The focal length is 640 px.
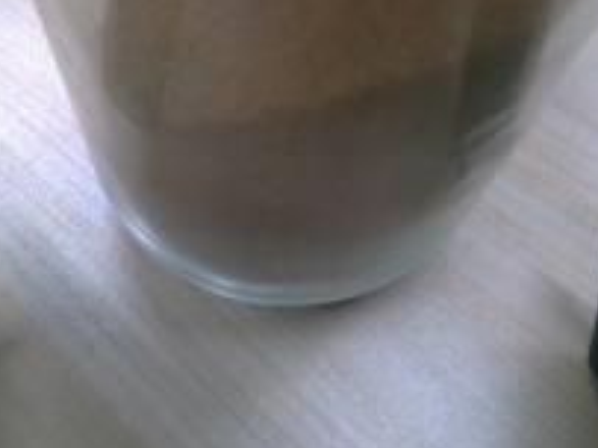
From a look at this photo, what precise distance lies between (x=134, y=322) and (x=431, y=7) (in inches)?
3.29

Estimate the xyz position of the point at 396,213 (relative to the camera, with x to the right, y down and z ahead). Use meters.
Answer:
(0.014, -0.002, 0.097)

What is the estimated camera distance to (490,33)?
67 mm

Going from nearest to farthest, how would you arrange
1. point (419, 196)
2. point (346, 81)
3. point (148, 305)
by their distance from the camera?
point (346, 81), point (419, 196), point (148, 305)

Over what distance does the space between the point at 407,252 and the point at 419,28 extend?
59 millimetres

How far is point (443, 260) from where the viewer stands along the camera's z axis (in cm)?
13.3

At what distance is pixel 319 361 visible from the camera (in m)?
0.121

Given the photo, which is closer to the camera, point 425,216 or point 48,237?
point 425,216

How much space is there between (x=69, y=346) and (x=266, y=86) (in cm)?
7.3

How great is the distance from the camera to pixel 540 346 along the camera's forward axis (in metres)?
0.128

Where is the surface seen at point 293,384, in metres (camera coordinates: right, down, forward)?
(-0.001, 0.029, 0.119)

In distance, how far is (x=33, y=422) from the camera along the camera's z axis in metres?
0.110

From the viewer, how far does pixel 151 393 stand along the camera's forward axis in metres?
0.115

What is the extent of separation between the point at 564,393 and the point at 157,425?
0.244ft

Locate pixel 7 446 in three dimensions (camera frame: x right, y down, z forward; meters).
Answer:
(-0.051, 0.039, 0.108)

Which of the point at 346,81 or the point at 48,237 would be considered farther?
the point at 48,237

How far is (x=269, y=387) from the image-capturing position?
0.388ft

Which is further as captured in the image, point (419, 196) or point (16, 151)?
point (16, 151)

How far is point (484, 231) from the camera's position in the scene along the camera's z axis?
0.451 feet

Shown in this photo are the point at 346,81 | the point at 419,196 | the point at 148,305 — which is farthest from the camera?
the point at 148,305

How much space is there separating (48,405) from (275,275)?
47 mm

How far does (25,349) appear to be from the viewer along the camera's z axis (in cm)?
11.5
